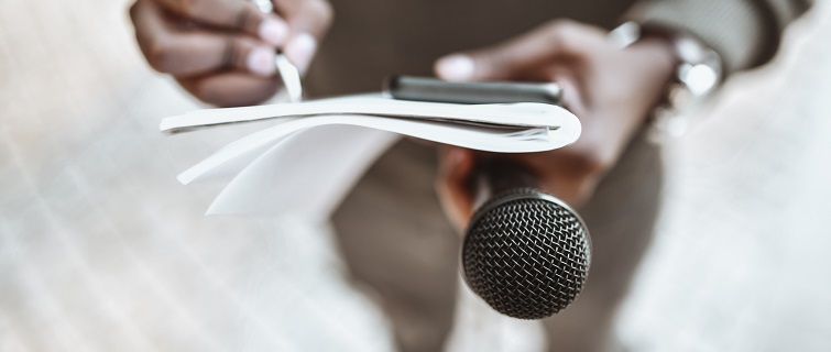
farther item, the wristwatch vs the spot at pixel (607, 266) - The spot at pixel (607, 266)
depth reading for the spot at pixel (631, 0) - 556 millimetres
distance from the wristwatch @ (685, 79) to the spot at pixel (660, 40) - 26 millimetres
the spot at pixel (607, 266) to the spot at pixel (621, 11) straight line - 192 millimetres
